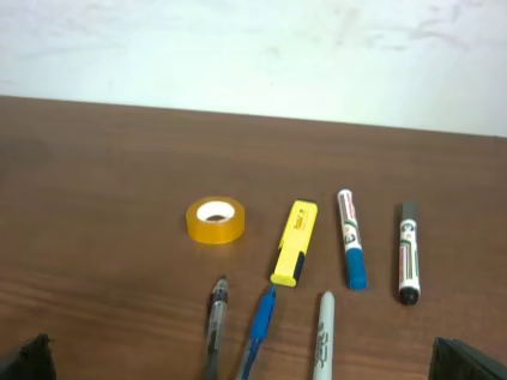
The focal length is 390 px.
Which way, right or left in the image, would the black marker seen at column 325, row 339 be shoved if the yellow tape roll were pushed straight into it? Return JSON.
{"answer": "right"}

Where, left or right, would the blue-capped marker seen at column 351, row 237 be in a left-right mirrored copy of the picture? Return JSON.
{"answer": "left"}

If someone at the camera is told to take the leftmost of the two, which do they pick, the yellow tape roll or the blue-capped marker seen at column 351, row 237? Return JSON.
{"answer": "the yellow tape roll"}

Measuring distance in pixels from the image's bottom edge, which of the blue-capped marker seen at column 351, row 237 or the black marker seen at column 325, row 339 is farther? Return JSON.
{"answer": "the blue-capped marker"}

